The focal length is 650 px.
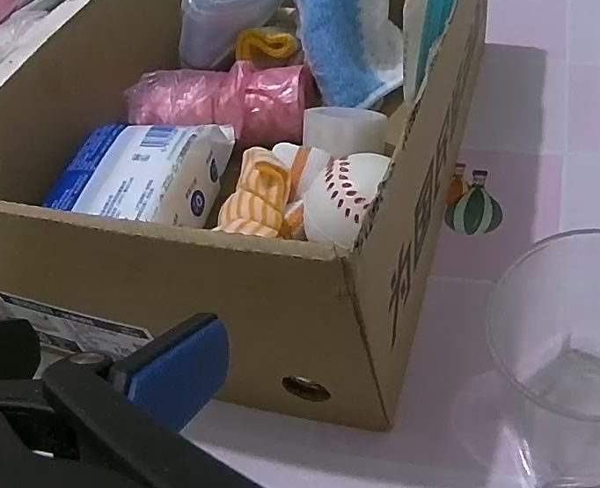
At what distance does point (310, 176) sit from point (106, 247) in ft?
0.436

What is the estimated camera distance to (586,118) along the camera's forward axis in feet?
1.198

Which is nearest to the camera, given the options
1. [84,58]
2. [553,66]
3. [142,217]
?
[142,217]

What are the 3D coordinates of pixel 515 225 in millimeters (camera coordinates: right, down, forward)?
(109, -9, 323)

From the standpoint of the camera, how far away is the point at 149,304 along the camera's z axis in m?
0.242

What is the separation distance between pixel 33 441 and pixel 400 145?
16.3 centimetres

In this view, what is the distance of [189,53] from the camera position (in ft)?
1.360

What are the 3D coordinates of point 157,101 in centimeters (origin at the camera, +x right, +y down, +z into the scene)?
(-8.7, -8.2, 38.4)

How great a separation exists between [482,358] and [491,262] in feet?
0.181

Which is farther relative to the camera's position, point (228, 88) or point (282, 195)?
point (228, 88)

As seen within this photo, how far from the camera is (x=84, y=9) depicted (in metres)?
0.354

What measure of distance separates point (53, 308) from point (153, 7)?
0.735ft

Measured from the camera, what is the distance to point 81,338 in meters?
0.292

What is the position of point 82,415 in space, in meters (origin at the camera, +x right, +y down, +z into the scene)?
(-0.027, 0.021, 0.075)

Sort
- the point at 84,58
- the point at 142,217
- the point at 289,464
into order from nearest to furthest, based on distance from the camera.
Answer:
1. the point at 289,464
2. the point at 142,217
3. the point at 84,58

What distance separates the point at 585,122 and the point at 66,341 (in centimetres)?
31.5

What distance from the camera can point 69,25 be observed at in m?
0.345

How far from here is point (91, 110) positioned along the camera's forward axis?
1.206ft

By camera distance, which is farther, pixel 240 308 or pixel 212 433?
pixel 212 433

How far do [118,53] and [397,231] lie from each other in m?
0.241

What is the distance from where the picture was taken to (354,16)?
387 millimetres

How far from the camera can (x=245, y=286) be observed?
21.1 cm

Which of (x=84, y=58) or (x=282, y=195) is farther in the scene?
(x=84, y=58)
